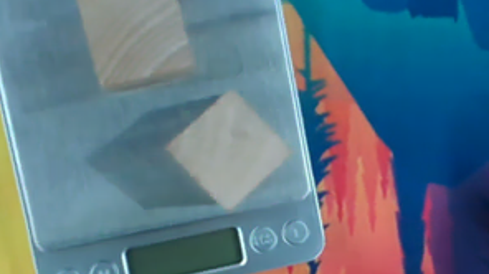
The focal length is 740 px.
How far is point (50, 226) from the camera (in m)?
0.27
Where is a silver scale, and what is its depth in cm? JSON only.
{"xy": [132, 235], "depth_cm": 27.3}
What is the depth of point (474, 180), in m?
0.30
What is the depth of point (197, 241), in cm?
27.7
